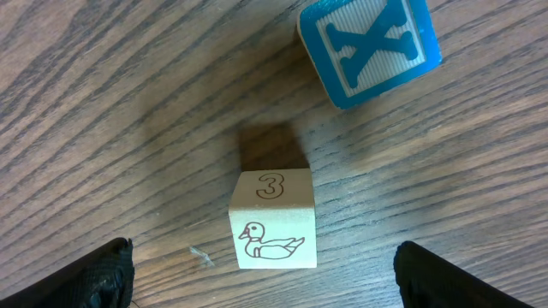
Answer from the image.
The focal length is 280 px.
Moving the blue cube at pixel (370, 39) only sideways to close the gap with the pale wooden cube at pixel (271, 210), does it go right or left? Left.
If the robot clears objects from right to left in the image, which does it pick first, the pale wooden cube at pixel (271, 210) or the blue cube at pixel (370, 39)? The blue cube.
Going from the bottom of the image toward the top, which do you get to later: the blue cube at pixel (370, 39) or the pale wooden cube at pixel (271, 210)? The blue cube.
